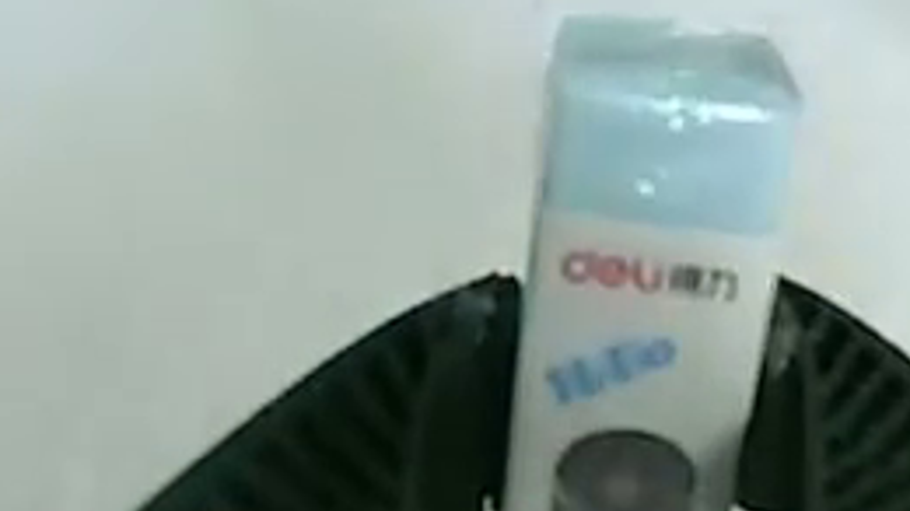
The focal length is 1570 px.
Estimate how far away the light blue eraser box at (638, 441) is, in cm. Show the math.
Real size ≈ 1.8 cm
Opposite edges: (509, 425), (738, 454)
Size in the image = √((738 - 509)² + (454 - 425)²) = 231 px
Distance from the camera = focal length · real size / size in the image = 1570 · 1.8 / 231 = 12.2 cm
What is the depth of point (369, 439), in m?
0.110
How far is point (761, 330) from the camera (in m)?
0.123
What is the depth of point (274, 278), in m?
0.417
